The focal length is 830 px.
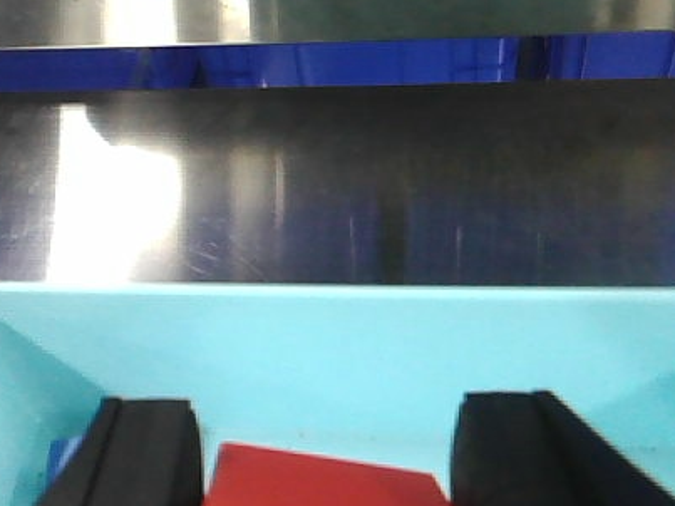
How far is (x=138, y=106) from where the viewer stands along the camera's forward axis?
1.788ft

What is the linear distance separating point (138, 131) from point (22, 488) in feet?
0.803

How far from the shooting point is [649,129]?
489mm

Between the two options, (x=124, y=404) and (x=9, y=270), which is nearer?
(x=124, y=404)

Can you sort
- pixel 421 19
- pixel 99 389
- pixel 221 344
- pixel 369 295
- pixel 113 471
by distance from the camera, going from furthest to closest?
1. pixel 421 19
2. pixel 99 389
3. pixel 221 344
4. pixel 369 295
5. pixel 113 471

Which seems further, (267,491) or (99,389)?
(99,389)

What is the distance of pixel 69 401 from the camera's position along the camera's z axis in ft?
1.240

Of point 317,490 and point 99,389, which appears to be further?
point 99,389

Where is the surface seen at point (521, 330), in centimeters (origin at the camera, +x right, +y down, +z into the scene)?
(6.9, 2.9, 31.6)

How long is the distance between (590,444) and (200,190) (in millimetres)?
415

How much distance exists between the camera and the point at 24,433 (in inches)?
14.40

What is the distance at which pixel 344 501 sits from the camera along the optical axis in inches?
4.20

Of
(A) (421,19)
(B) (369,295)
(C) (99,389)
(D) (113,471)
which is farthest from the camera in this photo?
(A) (421,19)

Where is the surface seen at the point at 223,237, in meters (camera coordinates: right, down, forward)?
(-0.065, -0.009, 0.469)

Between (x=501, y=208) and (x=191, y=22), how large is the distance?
0.215 metres

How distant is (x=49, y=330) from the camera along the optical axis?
34.5 cm

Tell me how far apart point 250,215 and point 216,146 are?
6.4 cm

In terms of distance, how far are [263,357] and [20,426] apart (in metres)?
0.114

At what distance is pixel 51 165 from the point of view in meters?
0.516

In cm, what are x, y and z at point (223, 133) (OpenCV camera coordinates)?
(-7.3, -7.6, 52.2)

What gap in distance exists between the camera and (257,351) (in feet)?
1.119

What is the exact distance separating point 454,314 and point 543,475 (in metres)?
0.220

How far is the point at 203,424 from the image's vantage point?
0.387 metres
